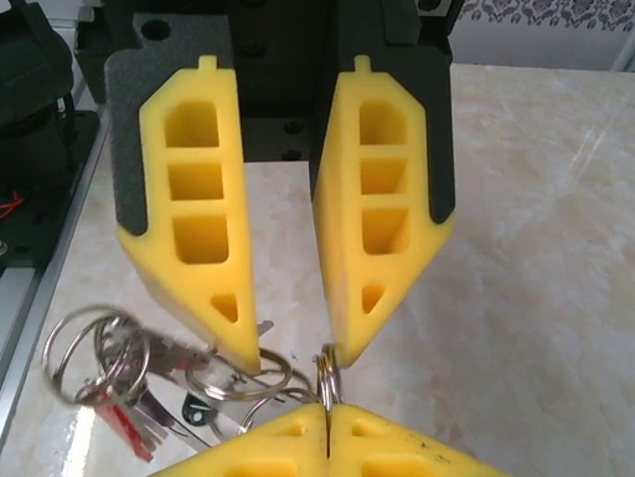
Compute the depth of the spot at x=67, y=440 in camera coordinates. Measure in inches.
Roughly 11.6 inches.
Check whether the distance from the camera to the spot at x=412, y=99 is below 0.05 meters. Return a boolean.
False
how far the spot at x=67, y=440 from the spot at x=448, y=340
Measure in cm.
The distance is about 26.4 centimeters.
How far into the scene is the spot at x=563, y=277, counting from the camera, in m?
About 0.417 meters from the camera.
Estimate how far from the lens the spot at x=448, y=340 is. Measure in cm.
Somewhere near 36.4 centimeters.
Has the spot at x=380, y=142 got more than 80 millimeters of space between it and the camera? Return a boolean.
True
